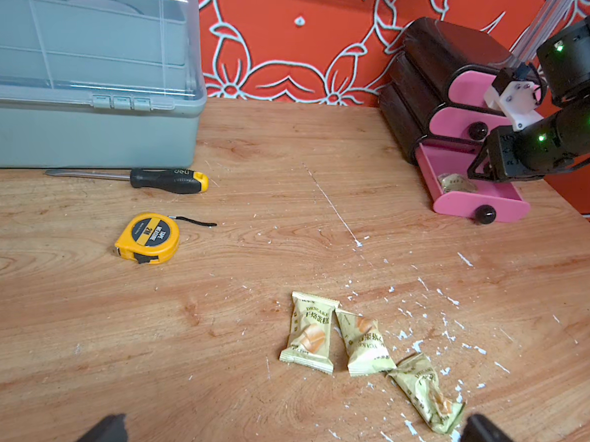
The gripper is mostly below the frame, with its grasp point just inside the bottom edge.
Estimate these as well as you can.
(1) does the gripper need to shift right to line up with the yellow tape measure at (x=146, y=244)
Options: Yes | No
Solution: No
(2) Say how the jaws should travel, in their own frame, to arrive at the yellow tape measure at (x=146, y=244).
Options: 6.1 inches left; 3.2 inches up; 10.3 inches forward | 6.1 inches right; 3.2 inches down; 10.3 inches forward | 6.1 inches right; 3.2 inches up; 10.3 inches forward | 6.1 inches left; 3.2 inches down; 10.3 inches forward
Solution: 6.1 inches left; 3.2 inches down; 10.3 inches forward
